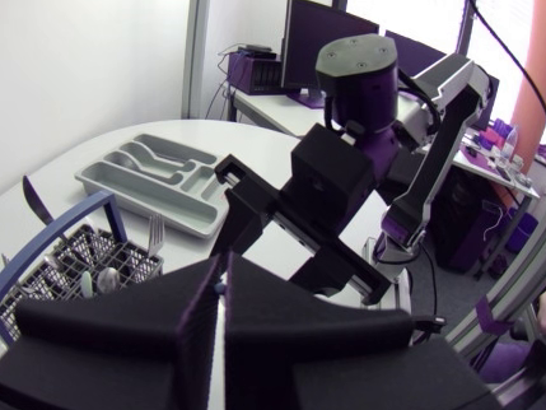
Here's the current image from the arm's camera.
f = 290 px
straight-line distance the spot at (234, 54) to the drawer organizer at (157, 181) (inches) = 42.8
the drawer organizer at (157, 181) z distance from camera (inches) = 23.7
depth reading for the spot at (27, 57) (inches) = 18.2
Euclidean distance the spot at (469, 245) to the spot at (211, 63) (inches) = 78.3
